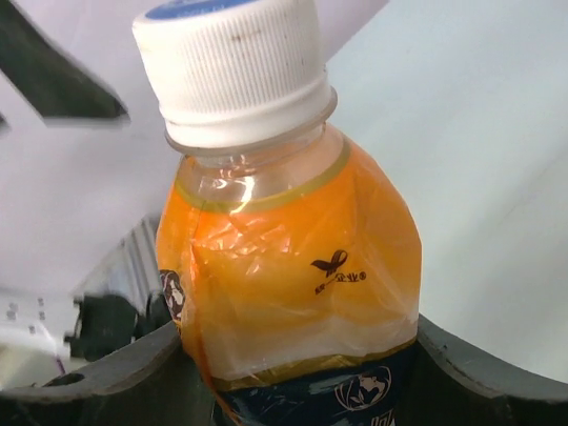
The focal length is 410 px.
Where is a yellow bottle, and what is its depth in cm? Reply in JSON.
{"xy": [290, 252], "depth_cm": 7.8}
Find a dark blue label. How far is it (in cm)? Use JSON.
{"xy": [323, 423], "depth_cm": 9.4}
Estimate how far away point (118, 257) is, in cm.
81.0
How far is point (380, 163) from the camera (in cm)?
54.8
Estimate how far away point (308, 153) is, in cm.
8.1
